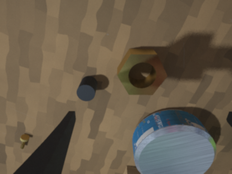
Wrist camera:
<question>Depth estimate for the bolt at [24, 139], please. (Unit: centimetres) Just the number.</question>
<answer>19.6</answer>
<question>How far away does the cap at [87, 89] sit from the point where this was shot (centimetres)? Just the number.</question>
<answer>15.2</answer>
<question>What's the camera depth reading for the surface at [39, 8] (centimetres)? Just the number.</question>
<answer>14.3</answer>
